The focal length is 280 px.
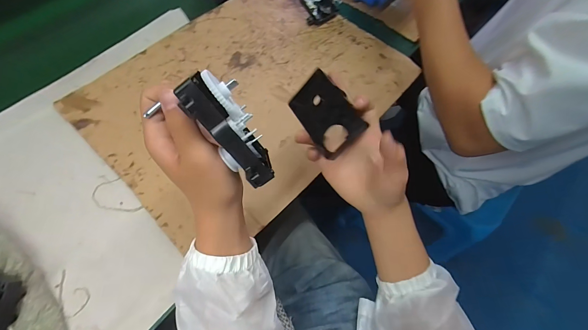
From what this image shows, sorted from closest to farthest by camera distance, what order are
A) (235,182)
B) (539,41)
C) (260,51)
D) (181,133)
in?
(181,133), (235,182), (539,41), (260,51)

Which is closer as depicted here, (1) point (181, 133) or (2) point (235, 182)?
(1) point (181, 133)

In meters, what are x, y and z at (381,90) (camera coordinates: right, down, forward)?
(0.160, -0.136, 0.510)

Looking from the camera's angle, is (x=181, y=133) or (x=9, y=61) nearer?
(x=181, y=133)

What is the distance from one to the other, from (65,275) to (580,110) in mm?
623

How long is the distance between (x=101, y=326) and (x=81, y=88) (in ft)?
1.213

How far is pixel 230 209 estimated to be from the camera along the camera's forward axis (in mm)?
252

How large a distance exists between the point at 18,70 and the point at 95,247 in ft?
1.289

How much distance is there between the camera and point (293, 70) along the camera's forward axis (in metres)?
0.519

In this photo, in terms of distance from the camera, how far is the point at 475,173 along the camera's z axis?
0.541m

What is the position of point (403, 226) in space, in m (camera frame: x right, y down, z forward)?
(0.134, 0.076, 0.342)

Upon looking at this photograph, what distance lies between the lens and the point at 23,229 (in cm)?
36.1

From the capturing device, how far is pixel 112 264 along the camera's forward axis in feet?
1.177

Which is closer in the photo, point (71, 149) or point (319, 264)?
point (71, 149)

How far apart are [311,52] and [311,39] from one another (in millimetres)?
37

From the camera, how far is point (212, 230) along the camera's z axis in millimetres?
256

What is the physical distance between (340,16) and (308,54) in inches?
5.76

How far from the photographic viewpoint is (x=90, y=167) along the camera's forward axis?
0.410 metres

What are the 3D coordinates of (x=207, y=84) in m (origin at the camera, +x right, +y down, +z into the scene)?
(-0.065, -0.061, 0.210)

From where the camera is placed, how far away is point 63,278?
1.133 ft

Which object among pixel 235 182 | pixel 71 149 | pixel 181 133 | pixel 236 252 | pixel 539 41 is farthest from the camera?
pixel 71 149

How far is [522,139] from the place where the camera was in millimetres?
343

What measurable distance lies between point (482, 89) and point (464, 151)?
91 mm
